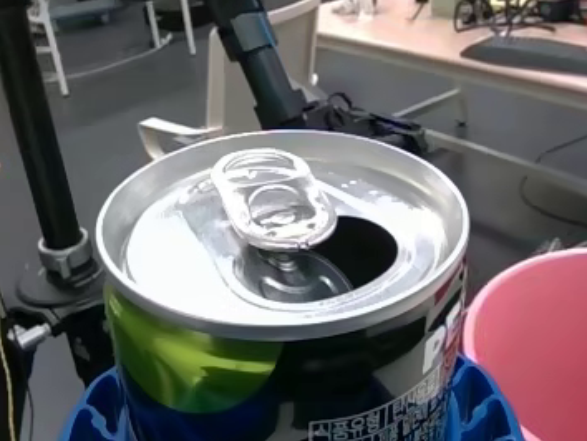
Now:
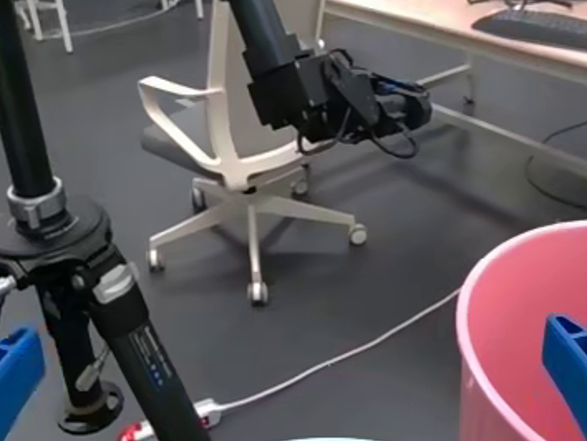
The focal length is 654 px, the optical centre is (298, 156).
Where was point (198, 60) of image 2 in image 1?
[194, 96]
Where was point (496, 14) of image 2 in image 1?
[483, 41]
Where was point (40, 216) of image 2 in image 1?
[70, 266]
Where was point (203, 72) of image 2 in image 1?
[201, 110]
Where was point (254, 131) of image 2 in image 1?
hidden
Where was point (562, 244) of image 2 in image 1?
[555, 271]
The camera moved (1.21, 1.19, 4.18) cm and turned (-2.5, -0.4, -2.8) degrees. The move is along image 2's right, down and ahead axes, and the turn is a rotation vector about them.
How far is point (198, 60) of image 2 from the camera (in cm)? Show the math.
Same point in image 1: (194, 96)
Lens distortion: small
Corrected for the turn = (194, 96) rotated by (2.5, 0.4, 2.8) degrees = (202, 62)
Parallax in x = 202 - 198 = 4 px, too small to triangulate
Depth ~ 406.6 cm
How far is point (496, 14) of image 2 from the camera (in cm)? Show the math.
Same point in image 1: (483, 41)
Lens distortion: small
Corrected for the turn = (483, 41) rotated by (2.5, 0.4, 2.8) degrees = (496, 21)
Parallax in y = 21 - 14 = 7 px, too small to triangulate
Depth ~ 175.8 cm
